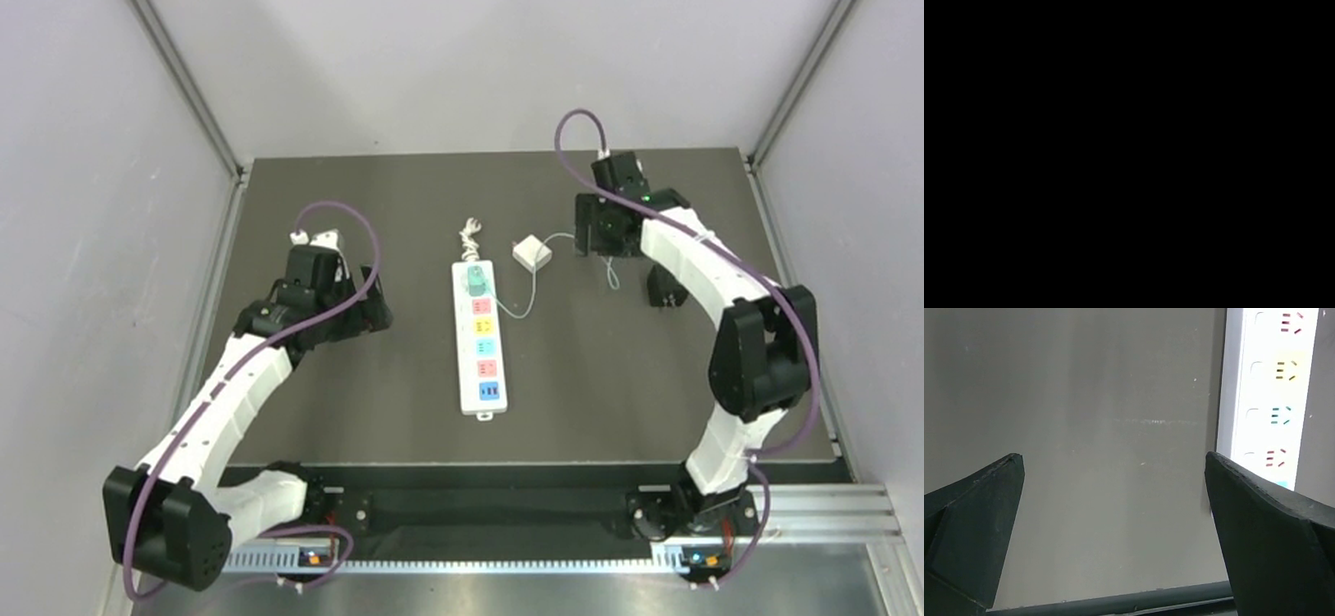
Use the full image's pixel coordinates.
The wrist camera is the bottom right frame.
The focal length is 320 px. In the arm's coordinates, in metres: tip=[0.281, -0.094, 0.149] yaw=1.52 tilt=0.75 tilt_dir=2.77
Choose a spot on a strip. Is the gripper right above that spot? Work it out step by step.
Strip: at (1267, 370)
Going straight down, the gripper lands at: (1071, 418)
Error right in the image ≈ 0.169 m
Error up in the image ≈ 0.040 m
Image right, in the arm's axes = (cos(yaw), sin(yaw)) = (cos(1.52), sin(1.52)) = (0.051, 0.999)
Image up, in the arm's axes = (-sin(yaw), cos(yaw)) = (-0.999, 0.051)
Move = error right × image right + error up × image up = 0.169 × (0.051, 0.999) + 0.040 × (-0.999, 0.051) = (-0.031, 0.171) m
New position = tip + move = (0.281, -0.094) + (-0.031, 0.171) = (0.250, 0.077) m
Distance to move = √((-0.031)² + 0.171²) = 0.174 m
Lined up (within 0.02 m)? 0.174 ≥ 0.02, so no
